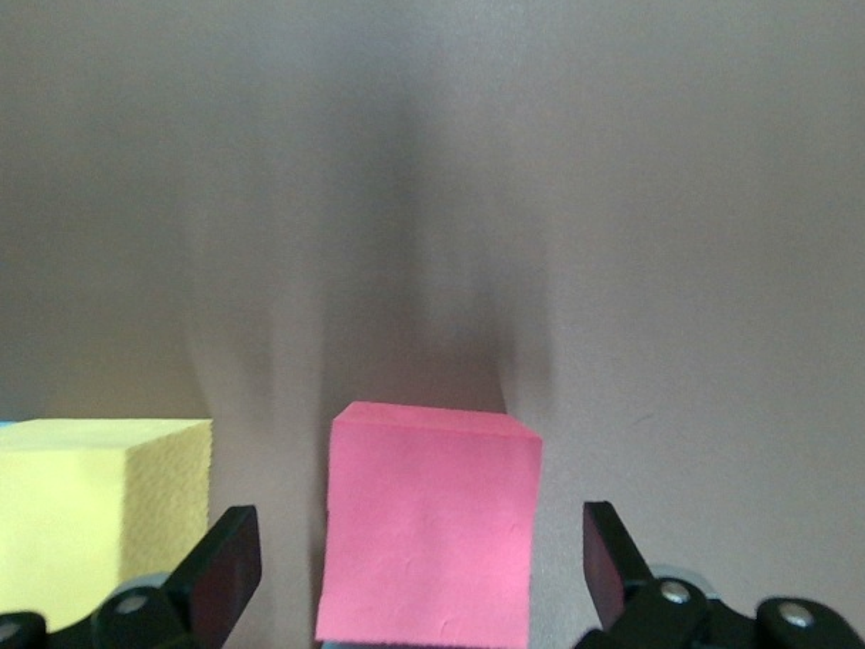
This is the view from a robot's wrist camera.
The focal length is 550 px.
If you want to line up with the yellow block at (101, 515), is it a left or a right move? left
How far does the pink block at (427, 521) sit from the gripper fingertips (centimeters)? roughly 1.3 cm
